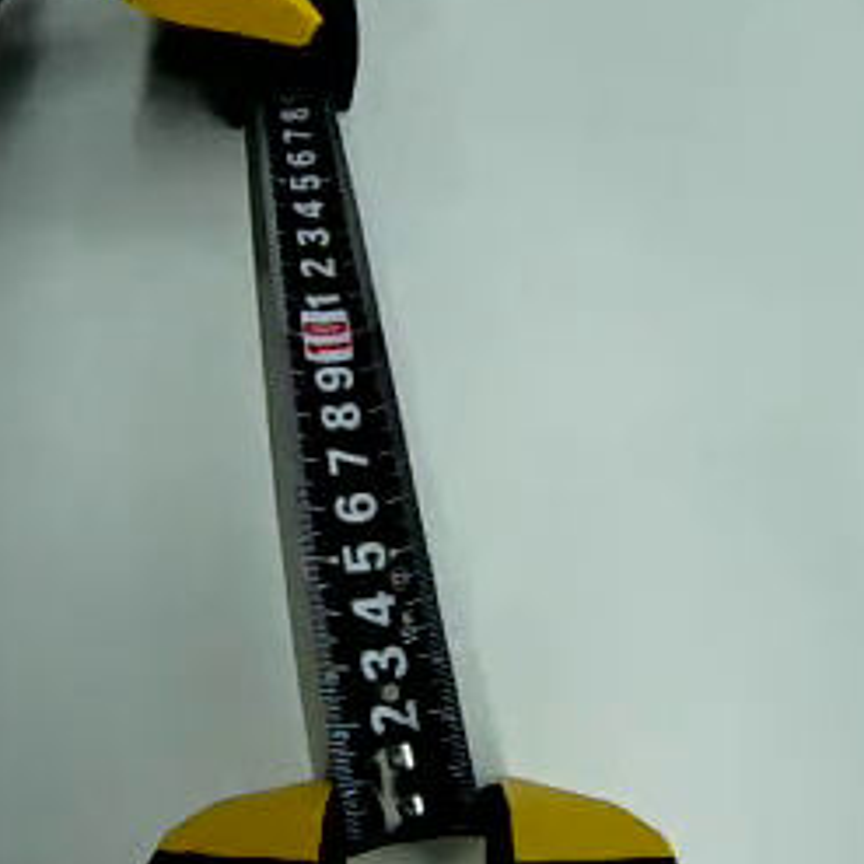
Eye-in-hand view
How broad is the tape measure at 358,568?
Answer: 2.4 cm
